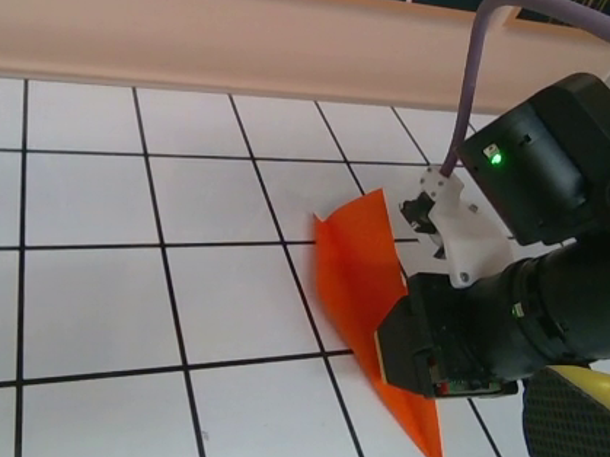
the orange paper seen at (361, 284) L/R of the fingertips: right
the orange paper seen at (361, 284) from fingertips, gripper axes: right: 0.088 m / down: 0.189 m / forward: 0.285 m
